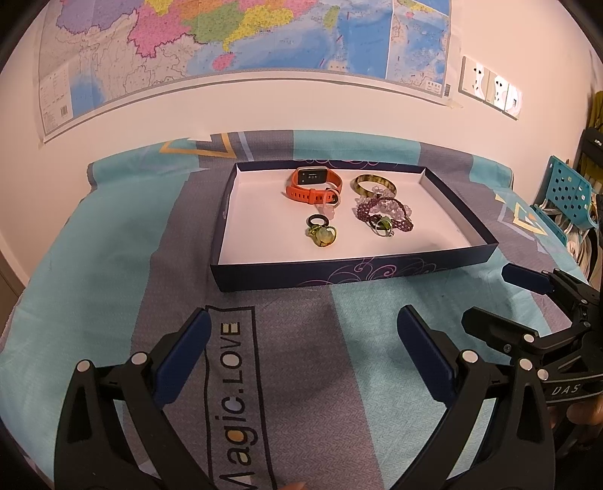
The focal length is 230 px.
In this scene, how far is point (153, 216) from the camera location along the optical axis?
0.246 metres

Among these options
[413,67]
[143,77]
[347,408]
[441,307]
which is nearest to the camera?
[347,408]

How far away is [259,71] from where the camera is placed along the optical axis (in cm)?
29.0

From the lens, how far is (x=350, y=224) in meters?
0.247

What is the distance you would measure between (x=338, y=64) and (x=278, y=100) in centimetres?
11.9

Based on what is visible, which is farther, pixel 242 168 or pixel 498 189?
pixel 498 189

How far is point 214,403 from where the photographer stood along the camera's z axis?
4.39 inches

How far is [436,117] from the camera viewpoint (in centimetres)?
36.3

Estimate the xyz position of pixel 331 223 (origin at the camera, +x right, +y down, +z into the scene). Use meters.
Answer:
(0.030, -0.021, 0.247)

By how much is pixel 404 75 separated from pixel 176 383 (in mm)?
486

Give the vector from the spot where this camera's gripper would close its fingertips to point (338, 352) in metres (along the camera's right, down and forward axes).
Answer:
(0.024, 0.041, 0.016)

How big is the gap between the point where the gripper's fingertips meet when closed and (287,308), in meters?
0.045

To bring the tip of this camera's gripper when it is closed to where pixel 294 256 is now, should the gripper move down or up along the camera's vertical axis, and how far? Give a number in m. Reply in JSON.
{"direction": "up", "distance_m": 0.023}

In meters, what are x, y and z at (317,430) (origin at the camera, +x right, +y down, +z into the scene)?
(0.009, 0.112, 0.105)

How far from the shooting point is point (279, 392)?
12.3cm

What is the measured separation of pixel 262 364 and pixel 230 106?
0.372 m

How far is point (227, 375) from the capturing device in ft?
0.418

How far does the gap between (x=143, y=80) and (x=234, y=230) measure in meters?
0.337

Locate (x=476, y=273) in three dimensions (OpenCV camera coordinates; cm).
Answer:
(19.0, 3.3, 20.2)

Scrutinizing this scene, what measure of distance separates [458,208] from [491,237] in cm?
7.1

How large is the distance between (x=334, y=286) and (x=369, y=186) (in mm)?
185

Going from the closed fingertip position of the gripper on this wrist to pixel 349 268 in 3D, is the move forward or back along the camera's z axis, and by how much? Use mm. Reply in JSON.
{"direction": "forward", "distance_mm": 45}

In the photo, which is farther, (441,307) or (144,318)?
(441,307)

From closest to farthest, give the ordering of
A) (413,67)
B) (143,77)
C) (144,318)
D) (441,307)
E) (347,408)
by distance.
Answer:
(347,408) → (144,318) → (441,307) → (143,77) → (413,67)

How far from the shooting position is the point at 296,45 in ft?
0.874

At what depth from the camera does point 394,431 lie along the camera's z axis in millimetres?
102

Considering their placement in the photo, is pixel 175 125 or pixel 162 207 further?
pixel 175 125
